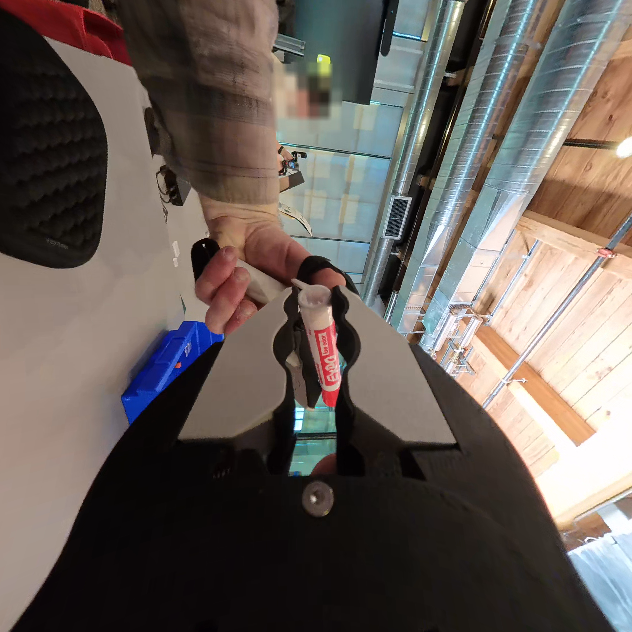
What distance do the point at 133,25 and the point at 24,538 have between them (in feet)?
1.388

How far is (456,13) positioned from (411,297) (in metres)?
3.345

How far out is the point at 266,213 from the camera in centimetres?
24.3

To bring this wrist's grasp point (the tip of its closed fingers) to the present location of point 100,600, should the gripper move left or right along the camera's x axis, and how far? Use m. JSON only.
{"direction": "left", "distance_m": 0.032}

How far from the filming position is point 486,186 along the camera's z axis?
2490 mm

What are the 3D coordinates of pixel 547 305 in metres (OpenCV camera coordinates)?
(2.198, -0.098, 2.513)

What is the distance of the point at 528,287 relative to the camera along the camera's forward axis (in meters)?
2.710

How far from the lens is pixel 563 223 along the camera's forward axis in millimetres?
2388

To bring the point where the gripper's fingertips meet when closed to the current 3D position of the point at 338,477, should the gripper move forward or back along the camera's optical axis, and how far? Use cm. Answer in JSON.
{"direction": "back", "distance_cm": 10.0}

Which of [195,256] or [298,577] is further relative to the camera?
[195,256]

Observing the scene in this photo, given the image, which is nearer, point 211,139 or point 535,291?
point 211,139

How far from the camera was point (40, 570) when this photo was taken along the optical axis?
0.255 m

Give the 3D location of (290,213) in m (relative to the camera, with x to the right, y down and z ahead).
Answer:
(-0.221, -0.879, 2.267)

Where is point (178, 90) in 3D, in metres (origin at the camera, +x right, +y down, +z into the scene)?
(-0.098, -0.160, 0.188)

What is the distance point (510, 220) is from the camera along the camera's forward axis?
2412 millimetres

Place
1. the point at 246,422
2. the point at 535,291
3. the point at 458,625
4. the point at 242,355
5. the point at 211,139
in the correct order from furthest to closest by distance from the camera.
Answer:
1. the point at 535,291
2. the point at 211,139
3. the point at 242,355
4. the point at 246,422
5. the point at 458,625

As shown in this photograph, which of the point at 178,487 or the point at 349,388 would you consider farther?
the point at 349,388

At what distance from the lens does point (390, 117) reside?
4238 millimetres

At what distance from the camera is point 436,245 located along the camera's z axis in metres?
3.286

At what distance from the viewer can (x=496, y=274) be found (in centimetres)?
312.6

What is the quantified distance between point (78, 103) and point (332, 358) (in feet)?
1.127

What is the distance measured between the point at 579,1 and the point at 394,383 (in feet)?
10.413

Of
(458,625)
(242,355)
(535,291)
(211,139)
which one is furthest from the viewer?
(535,291)

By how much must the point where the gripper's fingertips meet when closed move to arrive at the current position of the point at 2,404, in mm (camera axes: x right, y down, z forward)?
(-251, 85, 60)

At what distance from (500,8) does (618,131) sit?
144.1 centimetres

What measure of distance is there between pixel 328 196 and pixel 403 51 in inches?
82.97

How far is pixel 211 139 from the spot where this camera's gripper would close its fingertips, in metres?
0.152
